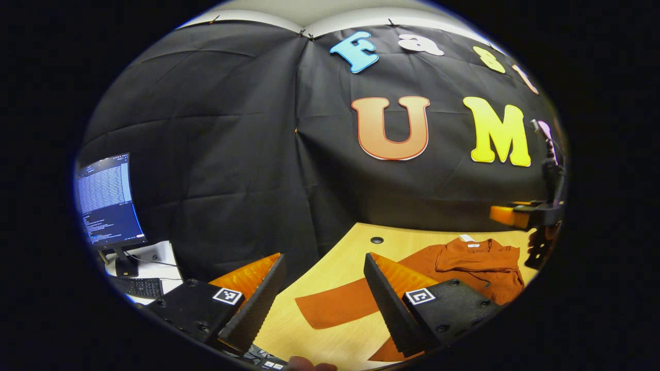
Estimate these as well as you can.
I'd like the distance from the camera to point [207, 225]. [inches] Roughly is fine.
21 inches.
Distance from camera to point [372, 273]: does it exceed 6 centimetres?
Yes.
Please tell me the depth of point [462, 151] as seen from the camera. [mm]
490 millimetres.
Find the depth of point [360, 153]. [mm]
694 millimetres.
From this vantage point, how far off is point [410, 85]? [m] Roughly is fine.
0.54 metres.
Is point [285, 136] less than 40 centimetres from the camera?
No.
